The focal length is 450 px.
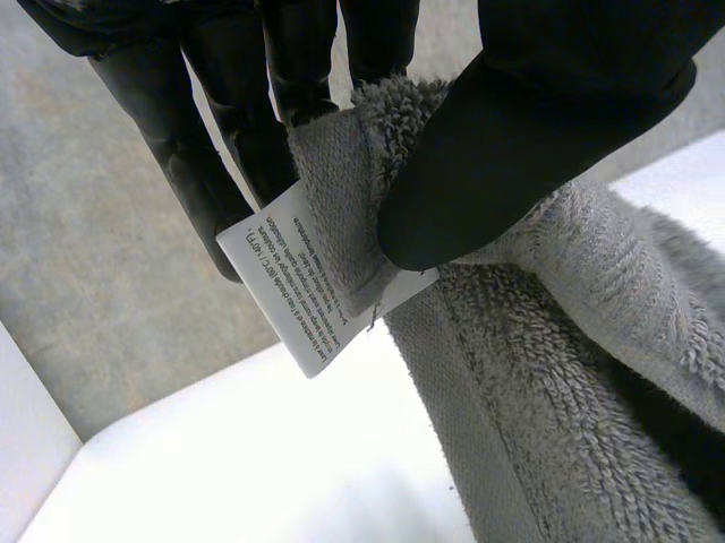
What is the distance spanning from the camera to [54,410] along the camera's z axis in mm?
591

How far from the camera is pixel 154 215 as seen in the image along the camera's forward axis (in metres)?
0.606

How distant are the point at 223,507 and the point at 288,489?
2.17 inches

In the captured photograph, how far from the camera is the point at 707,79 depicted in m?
0.803

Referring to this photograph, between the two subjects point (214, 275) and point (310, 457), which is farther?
point (214, 275)

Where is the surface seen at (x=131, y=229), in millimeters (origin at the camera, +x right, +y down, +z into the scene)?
(-315, -63, 602)

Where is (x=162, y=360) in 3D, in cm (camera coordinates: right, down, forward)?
(-28.9, 12.3, 63.8)

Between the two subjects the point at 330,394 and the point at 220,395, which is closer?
the point at 330,394

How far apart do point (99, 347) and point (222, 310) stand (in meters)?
0.173

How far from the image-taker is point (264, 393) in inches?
20.06

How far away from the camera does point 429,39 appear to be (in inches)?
25.73

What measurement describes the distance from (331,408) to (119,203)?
0.412m

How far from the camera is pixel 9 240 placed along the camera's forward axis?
1.865 feet

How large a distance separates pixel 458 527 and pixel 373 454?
0.320 feet

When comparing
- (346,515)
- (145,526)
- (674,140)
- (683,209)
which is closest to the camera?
(346,515)

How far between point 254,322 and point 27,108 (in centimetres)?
39.6

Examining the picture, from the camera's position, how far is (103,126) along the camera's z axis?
0.573 meters

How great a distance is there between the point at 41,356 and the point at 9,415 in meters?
0.106

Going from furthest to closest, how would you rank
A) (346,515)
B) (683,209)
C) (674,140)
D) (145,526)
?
1. (674,140)
2. (683,209)
3. (145,526)
4. (346,515)

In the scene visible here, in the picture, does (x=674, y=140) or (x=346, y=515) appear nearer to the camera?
(x=346, y=515)

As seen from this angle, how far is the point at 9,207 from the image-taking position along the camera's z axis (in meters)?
0.562

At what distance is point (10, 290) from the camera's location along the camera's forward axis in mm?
578

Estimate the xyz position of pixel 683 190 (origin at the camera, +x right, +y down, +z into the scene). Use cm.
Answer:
(44.2, -11.7, 60.9)
